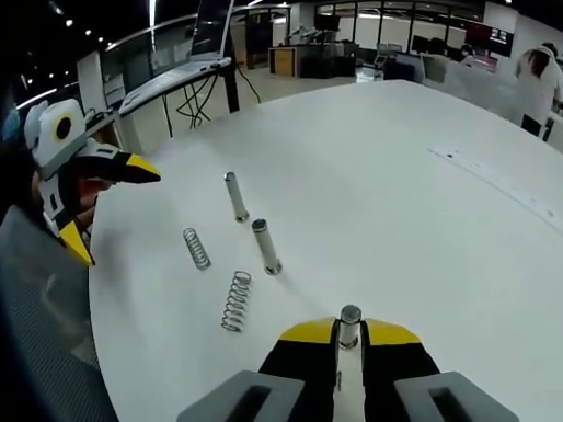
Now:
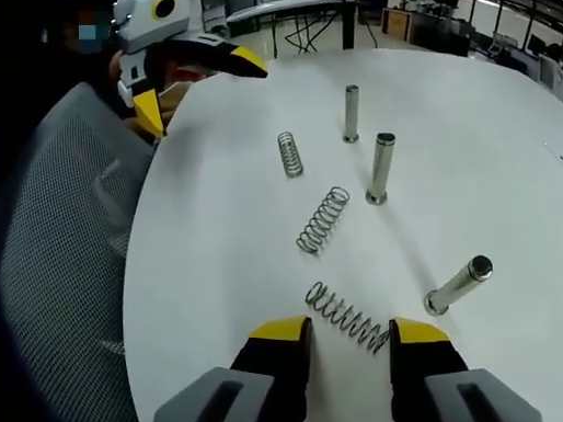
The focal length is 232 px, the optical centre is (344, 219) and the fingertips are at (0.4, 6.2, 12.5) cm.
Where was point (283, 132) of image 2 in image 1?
[186, 228]
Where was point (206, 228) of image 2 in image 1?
[151, 330]
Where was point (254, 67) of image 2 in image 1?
[148, 173]
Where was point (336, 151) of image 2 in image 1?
[234, 233]
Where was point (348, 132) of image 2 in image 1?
[238, 213]
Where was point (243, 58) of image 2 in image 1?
[137, 167]
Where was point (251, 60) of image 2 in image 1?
[144, 167]
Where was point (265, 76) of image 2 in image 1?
[159, 179]
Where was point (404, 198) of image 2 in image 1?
[298, 261]
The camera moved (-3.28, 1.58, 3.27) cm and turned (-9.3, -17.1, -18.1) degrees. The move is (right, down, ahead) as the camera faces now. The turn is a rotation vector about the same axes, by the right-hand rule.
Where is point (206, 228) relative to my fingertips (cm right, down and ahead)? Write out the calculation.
Same point in image 1: (151, 330)
Lens distortion: too large to triangulate
Depth by eye ≈ 16.2 cm
Right of the camera ≈ -11.0 cm
Down from the camera ≈ 0.8 cm
Offset = (right, down, depth) - fingertips = (-11.0, 0.8, 16.2) - (0.4, 6.2, 12.5) = (-11.4, -5.4, 3.7) cm
If I closed now, would that point be between the fingertips? no
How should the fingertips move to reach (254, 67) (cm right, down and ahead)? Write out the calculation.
Same point in image 1: (148, 173)
Lens distortion: too large to triangulate
Depth by eye ≈ 17.9 cm
Right of the camera ≈ -8.8 cm
Down from the camera ≈ -14.8 cm
Offset = (right, down, depth) - fingertips = (-8.8, -14.8, 17.9) - (0.4, 6.2, 12.5) = (-9.2, -21.0, 5.4) cm
If I closed now, would that point be between the fingertips? no
